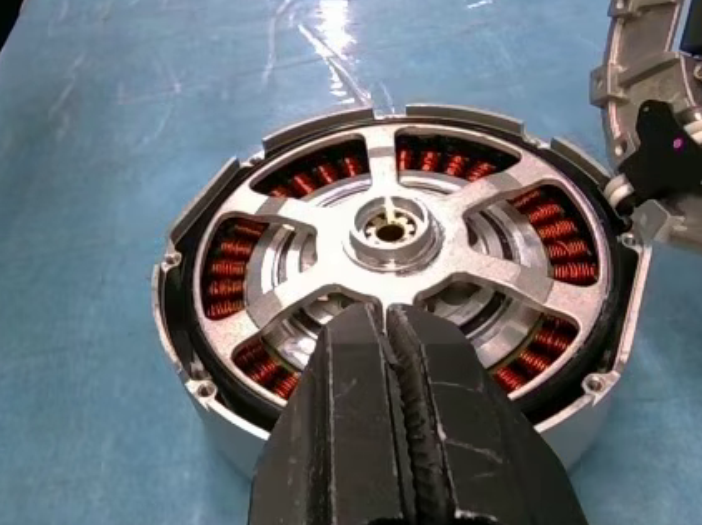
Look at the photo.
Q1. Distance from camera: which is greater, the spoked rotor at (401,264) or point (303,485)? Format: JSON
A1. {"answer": "spoked rotor at (401,264)"}

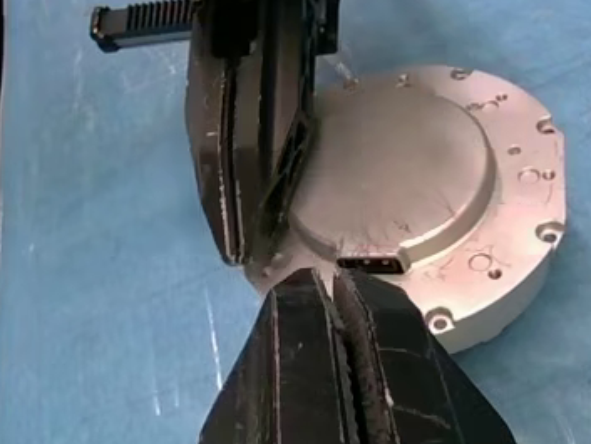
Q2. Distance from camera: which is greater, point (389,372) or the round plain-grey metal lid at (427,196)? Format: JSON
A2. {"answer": "round plain-grey metal lid at (427,196)"}

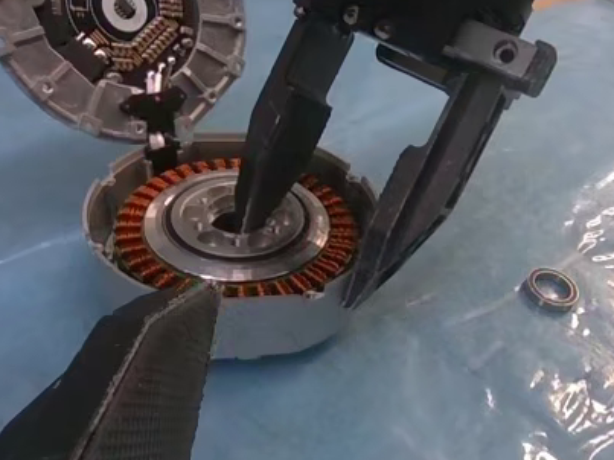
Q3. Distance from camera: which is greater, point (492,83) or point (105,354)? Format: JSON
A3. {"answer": "point (492,83)"}

